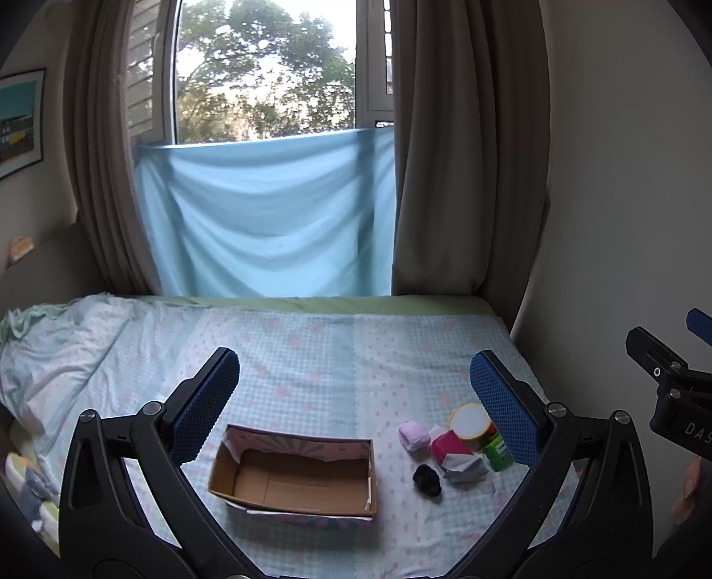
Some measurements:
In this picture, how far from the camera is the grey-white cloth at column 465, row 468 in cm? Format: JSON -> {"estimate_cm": 42.5}
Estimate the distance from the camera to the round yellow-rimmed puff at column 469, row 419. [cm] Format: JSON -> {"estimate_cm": 58.2}
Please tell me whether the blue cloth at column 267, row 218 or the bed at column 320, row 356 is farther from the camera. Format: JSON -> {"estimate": "blue cloth"}
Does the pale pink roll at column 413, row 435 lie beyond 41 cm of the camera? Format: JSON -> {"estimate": true}
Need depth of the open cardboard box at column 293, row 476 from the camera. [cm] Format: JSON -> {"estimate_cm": 47.0}
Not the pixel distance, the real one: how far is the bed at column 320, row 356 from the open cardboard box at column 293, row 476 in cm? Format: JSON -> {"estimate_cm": 38.7}
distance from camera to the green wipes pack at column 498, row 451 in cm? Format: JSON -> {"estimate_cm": 46.2}
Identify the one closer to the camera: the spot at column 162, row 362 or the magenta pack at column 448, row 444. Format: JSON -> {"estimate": "magenta pack at column 448, row 444"}
